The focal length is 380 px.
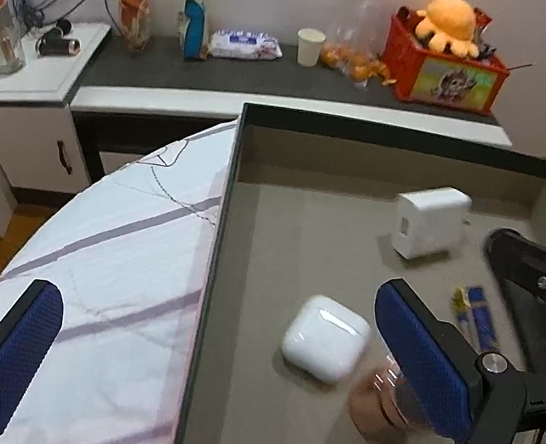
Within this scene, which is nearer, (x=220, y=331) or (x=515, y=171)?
(x=220, y=331)

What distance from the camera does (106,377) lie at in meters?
0.184

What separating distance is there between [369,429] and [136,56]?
1.002 metres

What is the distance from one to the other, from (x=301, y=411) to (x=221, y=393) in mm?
45

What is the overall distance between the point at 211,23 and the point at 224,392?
103.1cm

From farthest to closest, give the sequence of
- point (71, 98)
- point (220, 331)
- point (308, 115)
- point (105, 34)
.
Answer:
point (105, 34)
point (71, 98)
point (308, 115)
point (220, 331)

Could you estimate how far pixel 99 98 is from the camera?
2.586 ft

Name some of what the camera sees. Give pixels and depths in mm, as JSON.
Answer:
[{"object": "white earbud case", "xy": [324, 338], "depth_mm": 197}]

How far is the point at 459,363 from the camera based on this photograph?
0.249ft

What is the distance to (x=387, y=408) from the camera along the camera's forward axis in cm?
16.0

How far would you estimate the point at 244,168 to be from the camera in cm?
27.6

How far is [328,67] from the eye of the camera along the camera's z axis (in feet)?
3.217

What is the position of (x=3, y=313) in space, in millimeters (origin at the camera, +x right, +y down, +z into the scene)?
(-165, 64, 190)

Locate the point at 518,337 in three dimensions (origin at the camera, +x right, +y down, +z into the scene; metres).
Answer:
(0.184, 0.090, 0.229)

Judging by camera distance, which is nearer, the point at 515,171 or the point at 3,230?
the point at 515,171

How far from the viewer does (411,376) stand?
9.1cm

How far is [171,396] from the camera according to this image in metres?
0.187

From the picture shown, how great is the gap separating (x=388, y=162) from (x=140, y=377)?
0.736ft
